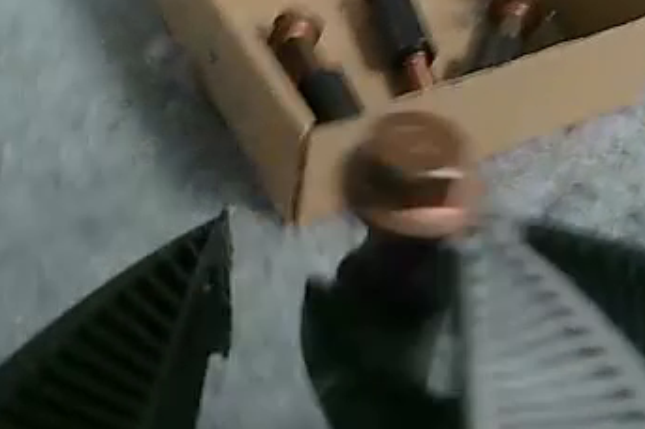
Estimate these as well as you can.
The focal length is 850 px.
- How far back from the lens is the copper-coloured hex-head bolt @ column 414, row 185, in centimeters? Tell me briefly.
- 12.1 centimetres or so.
- Hey, how wide's the copper-coloured hex-head bolt @ column 414, row 185, in centimeters? Tell me briefly.
- Roughly 1.8 centimetres.
